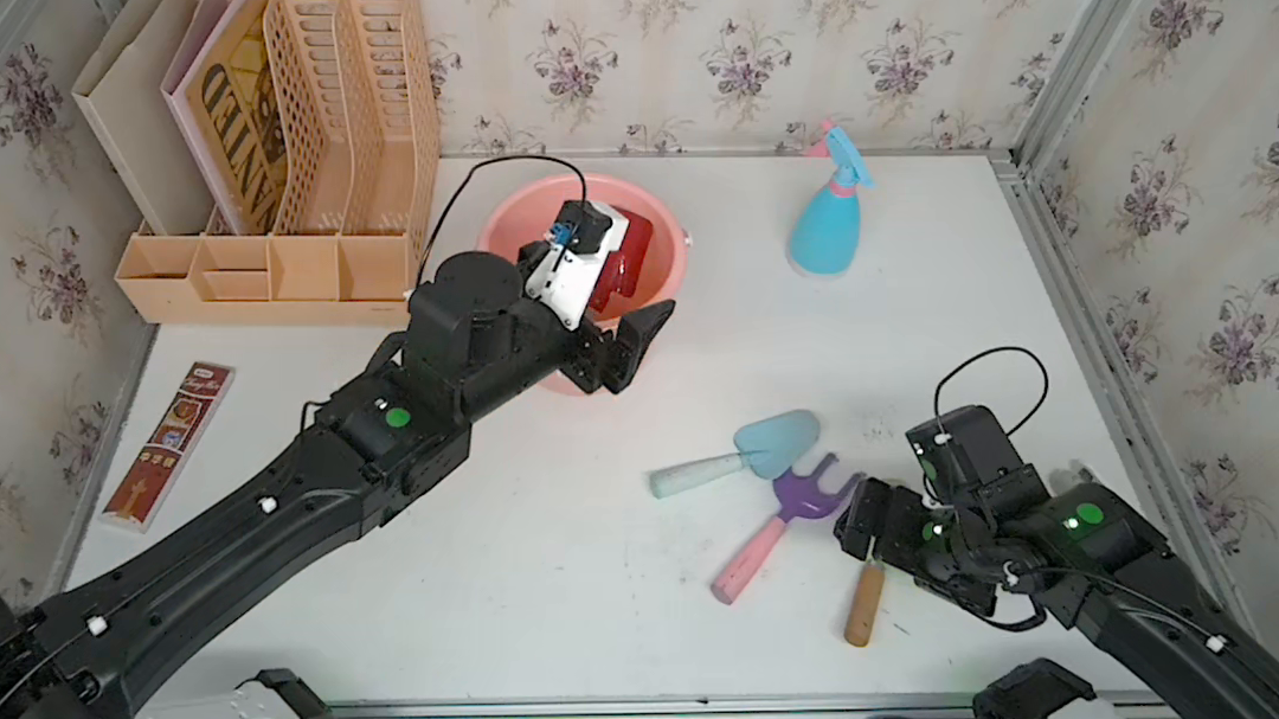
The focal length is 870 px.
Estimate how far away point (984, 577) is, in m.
0.636
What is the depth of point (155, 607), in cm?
43.5
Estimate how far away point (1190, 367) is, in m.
0.977
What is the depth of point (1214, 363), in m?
0.950
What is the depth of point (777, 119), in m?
1.228
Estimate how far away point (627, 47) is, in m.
1.148
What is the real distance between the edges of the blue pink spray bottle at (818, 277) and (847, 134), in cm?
20.5
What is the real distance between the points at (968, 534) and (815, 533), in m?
0.265
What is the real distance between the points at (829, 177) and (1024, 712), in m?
0.561
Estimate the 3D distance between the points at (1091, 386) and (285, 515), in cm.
91.4
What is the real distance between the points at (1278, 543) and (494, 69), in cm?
101.7
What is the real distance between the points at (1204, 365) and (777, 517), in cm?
51.7
